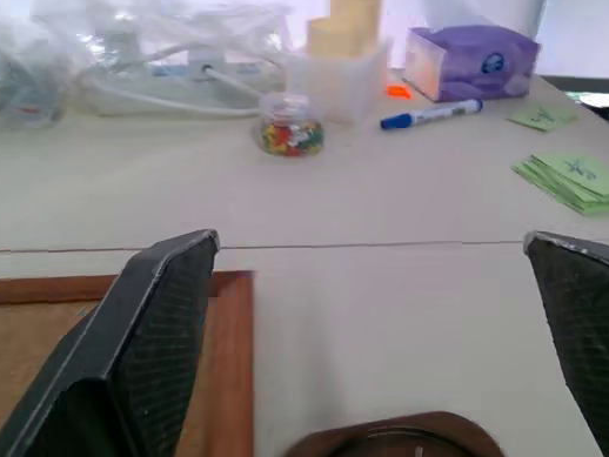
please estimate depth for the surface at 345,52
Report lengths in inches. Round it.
18 inches
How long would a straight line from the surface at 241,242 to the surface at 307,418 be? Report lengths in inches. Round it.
5 inches
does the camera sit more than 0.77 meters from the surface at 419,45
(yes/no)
no
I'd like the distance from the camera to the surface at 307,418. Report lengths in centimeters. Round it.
20 centimeters
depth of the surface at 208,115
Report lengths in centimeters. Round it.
47 centimeters
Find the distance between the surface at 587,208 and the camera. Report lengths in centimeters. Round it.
36 centimeters
